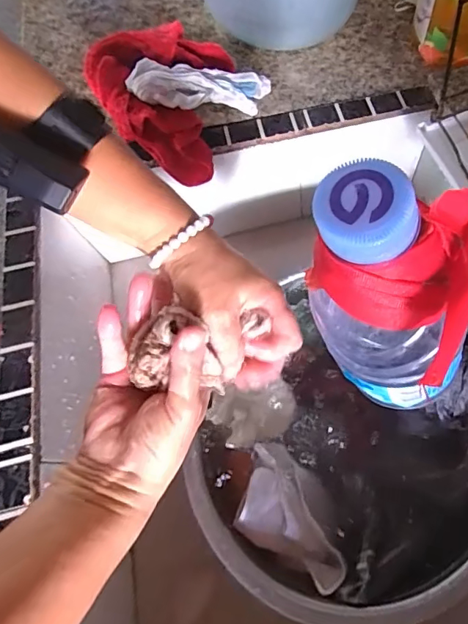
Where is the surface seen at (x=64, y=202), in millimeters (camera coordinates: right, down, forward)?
(-100, -71, 306)

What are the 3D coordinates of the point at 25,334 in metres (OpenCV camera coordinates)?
(-0.190, 0.013, 0.503)

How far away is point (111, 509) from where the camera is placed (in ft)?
1.09

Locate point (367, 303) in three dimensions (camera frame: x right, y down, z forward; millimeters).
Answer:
(45, -3, 155)

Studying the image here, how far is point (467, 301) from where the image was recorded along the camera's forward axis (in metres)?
0.14

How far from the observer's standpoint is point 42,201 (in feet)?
0.99

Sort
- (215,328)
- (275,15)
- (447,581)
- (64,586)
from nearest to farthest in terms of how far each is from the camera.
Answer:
(64,586) → (215,328) → (447,581) → (275,15)

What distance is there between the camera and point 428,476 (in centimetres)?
49.7

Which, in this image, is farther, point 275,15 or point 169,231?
point 275,15

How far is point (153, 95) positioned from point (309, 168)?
21.3cm

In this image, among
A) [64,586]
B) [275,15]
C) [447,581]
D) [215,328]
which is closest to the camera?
[64,586]

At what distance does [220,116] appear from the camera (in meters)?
0.56

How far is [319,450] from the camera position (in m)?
0.52

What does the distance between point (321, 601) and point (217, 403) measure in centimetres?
19.9

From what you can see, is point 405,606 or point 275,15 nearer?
point 405,606

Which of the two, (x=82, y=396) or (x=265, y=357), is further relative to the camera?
(x=82, y=396)

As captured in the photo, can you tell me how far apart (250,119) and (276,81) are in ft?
0.23

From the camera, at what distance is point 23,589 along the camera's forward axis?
11.80 inches

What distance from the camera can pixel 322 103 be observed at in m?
0.55

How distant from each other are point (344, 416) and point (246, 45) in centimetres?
48.4

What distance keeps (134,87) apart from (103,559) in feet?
1.50

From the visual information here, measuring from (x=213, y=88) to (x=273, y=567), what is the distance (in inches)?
19.96

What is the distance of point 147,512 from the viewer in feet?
1.13
